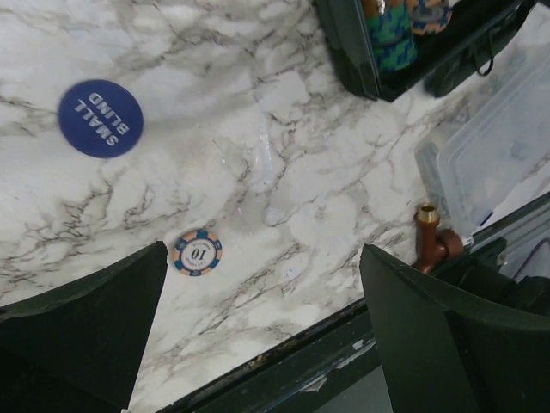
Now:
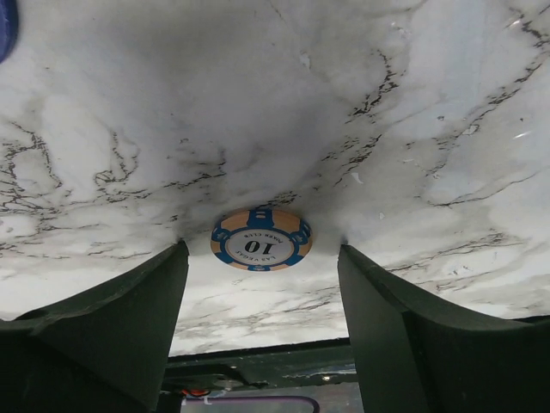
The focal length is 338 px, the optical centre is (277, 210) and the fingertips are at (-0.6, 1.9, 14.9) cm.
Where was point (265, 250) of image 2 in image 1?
[201, 256]
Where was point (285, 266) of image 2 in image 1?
[210, 269]
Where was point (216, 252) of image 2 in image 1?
[176, 260]
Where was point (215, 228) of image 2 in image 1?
[177, 242]
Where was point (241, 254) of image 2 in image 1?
[188, 260]
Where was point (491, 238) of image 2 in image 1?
[295, 247]
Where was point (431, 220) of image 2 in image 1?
[270, 236]
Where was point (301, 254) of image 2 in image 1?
[218, 258]
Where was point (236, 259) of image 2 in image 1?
[185, 265]
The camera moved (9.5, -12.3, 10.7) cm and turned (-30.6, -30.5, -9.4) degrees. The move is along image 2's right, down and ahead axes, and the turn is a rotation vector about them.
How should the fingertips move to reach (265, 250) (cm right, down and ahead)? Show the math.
In image 1: (201, 256)
Lens distortion: small
With the camera's turn undone = (201, 256) rotated by (30.6, 30.5, 9.4) degrees = (401, 64)
Disparity in y = 64 − 250 = -186 px
Pixels from centre = 64 − 210 = -146 px
Depth = (focal length × move down − pixels from centre × move ahead) ÷ disparity = (338 × (-12.3) − (-146) × 10.7) ÷ (-186) = (-4157.4 − (-1562.2)) ÷ (-186) = -2595.2 ÷ (-186) = 14.0 cm
Right of the camera = (x − centre x) × depth ÷ focal length = (265 − 277) × 14.0 ÷ 338 = -0.5 cm
Down from the camera = (y − centre y) × depth ÷ focal length = (250 − 210) × 14.0 ÷ 338 = 1.7 cm
Offset = (right, down, depth) − fingertips = (-0.5, 1.7, 14.0) − (-0.6, 1.9, 14.9) = (0.1, -0.2, -0.9) cm
Would closing now pinch that exact spot? yes
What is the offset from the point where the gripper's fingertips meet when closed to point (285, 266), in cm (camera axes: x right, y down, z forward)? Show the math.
In image 1: (210, 269)
Lens distortion: small
With the camera's turn undone = (210, 269) rotated by (30.6, 30.5, 9.4) degrees = (408, 80)
Disparity in y = 80 − 266 = -186 px
Pixels from centre = 80 − 210 = -130 px
Depth = (focal length × move down − pixels from centre × move ahead) ÷ disparity = (338 × (-12.3) − (-130) × 10.7) ÷ (-186) = (-4157.4 − (-1391)) ÷ (-186) = -2766.4 ÷ (-186) = 14.9 cm
Right of the camera = (x − centre x) × depth ÷ focal length = (285 − 277) × 14.9 ÷ 338 = 0.4 cm
Down from the camera = (y − centre y) × depth ÷ focal length = (266 − 210) × 14.9 ÷ 338 = 2.5 cm
Offset = (right, down, depth) − fingertips = (0.4, 2.5, 14.9) − (-0.6, 1.9, 14.9) = (1.0, 0.6, 0.0) cm
Would closing now pinch that exact spot? yes
